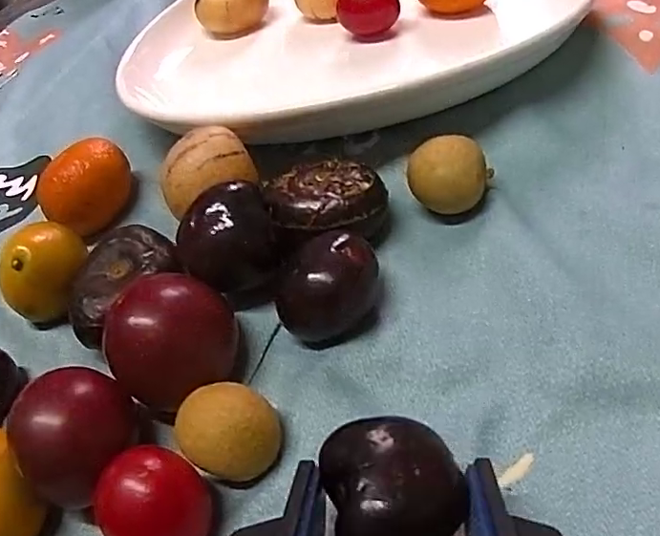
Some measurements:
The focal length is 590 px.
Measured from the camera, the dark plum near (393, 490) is 101 mm away.
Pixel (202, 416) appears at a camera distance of 143 mm.
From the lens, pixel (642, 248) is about 163 mm away.
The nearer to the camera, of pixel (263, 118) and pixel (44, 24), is pixel (263, 118).
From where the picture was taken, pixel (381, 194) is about 190 mm away.
